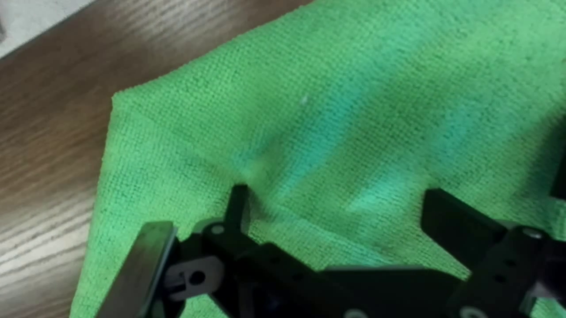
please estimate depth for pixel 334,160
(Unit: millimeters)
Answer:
147
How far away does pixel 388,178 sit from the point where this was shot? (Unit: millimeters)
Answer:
147
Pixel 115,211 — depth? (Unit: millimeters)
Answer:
158
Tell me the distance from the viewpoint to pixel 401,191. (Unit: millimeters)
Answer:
149
